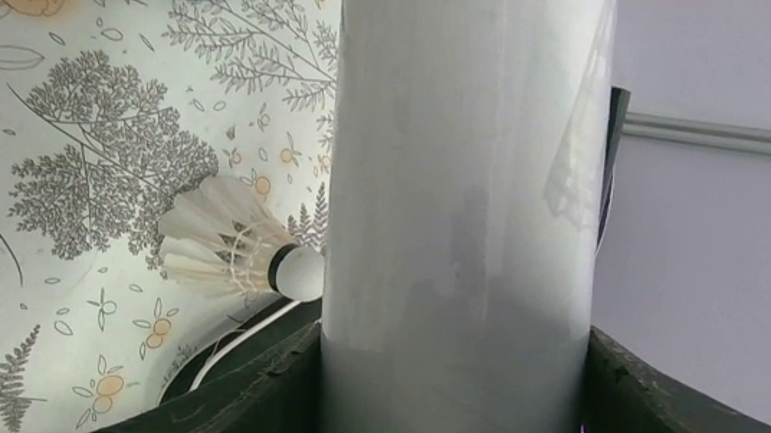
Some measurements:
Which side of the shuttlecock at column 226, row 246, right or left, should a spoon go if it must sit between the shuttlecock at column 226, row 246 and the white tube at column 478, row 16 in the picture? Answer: right
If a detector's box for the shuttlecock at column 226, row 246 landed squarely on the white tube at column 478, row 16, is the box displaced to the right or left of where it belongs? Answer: right
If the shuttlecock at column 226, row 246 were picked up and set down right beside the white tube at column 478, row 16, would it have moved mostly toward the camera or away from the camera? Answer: toward the camera
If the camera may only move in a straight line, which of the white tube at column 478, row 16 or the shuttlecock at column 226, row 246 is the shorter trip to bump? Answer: the white tube
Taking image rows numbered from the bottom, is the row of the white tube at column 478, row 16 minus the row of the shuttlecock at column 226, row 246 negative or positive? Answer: positive
